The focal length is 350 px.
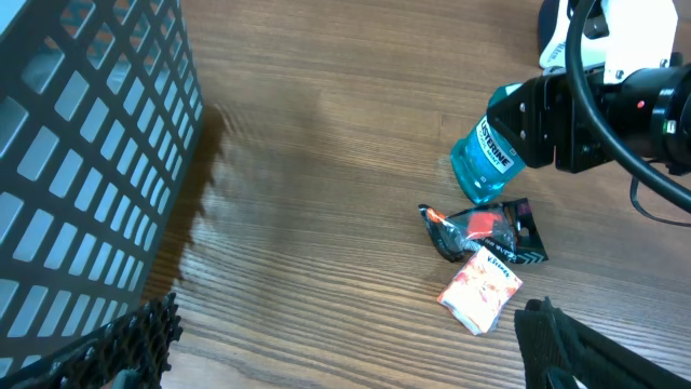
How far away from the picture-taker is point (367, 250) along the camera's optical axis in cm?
38.5

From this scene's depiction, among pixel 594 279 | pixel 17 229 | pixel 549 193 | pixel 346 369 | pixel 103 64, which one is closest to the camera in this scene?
pixel 17 229

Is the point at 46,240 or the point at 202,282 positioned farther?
the point at 202,282

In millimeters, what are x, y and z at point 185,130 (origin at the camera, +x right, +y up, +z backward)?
(-163, 67, -352)

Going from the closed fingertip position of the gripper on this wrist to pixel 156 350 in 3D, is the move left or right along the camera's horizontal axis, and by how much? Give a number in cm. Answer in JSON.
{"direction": "left", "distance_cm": 4.8}

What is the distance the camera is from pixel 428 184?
42.3cm

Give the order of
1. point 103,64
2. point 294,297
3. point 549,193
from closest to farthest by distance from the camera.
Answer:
1. point 103,64
2. point 294,297
3. point 549,193

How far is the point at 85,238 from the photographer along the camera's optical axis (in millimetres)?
223

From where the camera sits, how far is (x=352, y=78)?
0.477 meters

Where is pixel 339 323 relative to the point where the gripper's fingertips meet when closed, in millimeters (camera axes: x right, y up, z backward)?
(-6, -95, -258)

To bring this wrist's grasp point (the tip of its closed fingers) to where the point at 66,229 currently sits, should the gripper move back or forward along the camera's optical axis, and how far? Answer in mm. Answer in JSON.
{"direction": "forward", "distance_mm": 108}

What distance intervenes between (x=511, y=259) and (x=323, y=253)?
20.3 cm

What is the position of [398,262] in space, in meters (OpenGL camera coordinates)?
(0.057, -0.072, -0.383)

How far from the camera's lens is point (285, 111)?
447 millimetres

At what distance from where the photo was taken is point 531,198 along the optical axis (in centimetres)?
42.6

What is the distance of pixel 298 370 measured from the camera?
33.5 cm

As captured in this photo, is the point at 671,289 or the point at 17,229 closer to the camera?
the point at 17,229

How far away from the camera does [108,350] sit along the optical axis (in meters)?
0.072

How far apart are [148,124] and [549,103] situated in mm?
297

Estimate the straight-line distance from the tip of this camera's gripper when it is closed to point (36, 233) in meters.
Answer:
0.183

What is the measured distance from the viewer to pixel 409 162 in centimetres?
43.2

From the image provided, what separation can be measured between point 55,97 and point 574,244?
487mm

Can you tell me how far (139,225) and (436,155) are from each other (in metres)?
0.331

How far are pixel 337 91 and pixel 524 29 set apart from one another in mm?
323

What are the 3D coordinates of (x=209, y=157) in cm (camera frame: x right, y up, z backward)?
(-16.2, 4.6, -41.4)

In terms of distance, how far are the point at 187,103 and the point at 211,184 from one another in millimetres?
98

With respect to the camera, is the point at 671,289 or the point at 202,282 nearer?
the point at 202,282
